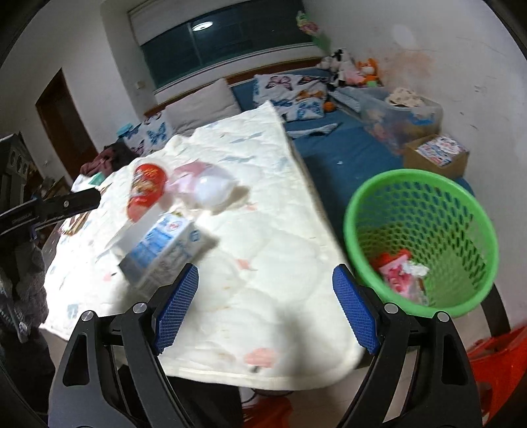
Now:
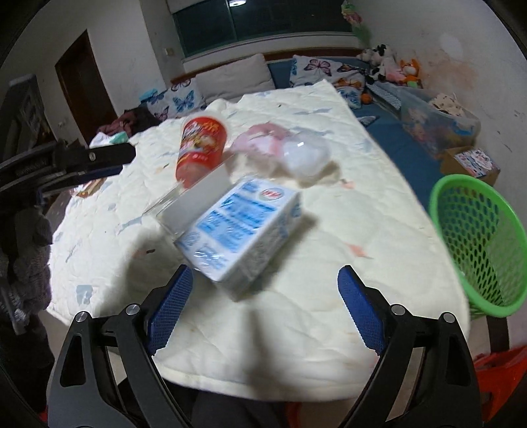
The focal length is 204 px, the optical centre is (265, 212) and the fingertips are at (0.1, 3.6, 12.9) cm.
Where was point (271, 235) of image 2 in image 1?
[171, 256]
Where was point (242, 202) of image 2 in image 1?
[157, 234]
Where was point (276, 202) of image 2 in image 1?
[174, 232]
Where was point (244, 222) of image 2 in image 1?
[154, 248]
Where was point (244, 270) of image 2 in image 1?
[154, 281]
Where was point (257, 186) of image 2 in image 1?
[168, 220]
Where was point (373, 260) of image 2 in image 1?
[256, 272]
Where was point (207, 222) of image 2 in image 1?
[135, 250]
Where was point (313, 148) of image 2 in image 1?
[219, 180]
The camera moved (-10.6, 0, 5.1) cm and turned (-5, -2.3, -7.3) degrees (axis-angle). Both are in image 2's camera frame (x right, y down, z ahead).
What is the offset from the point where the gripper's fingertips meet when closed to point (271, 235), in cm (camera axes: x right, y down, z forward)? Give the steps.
Match in image 1: (171, 256)
Lens distortion: too large to triangulate
Depth ≈ 16.3 cm
Right of the camera = (x - centre x) * depth / focal length = (271 - 265) * 16.3 / 204 = 0.5 cm
Down from the camera = (y - centre y) * depth / focal length = (235 - 212) * 16.3 / 204 = 1.8 cm
From the fingertips = (right, down, depth) - fingertips = (0.5, 1.8, 16.3) - (0.1, 3.6, 12.9) = (0.4, -1.8, 3.4) cm
Would closing now pinch that exact spot? no
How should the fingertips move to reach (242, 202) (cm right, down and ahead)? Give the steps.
Match in image 1: (157, 234)
Lens distortion: too large to triangulate
Depth ≈ 18.2 cm
Right of the camera = (x - centre x) * depth / focal length = (242 - 265) * 18.2 / 204 = -2.1 cm
Down from the camera = (y - centre y) * depth / focal length = (202 - 212) * 18.2 / 204 = -0.9 cm
From the fingertips = (right, down, depth) - fingertips = (-2.1, -0.9, 18.2) - (0.1, 3.6, 12.9) = (-2.2, -4.5, 5.3) cm
Would closing now pinch that exact spot? no
